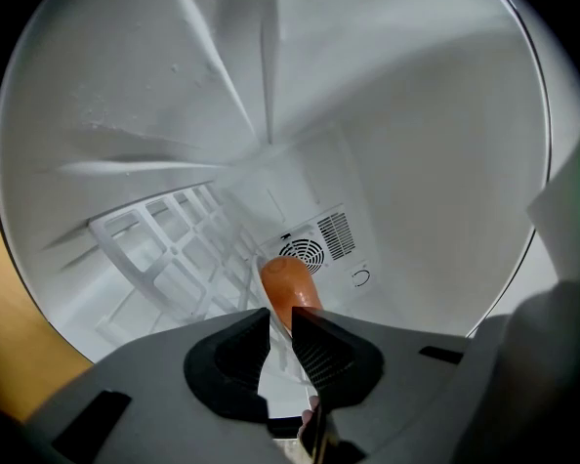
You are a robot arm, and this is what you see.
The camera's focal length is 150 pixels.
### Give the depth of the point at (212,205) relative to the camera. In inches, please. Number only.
5.8

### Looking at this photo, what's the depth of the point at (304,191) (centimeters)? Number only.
20.9

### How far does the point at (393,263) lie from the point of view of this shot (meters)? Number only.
0.220

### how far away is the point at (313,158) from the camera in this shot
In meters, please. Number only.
0.191

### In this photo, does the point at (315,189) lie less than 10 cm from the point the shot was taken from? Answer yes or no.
No

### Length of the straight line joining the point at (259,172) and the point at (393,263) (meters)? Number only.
0.256

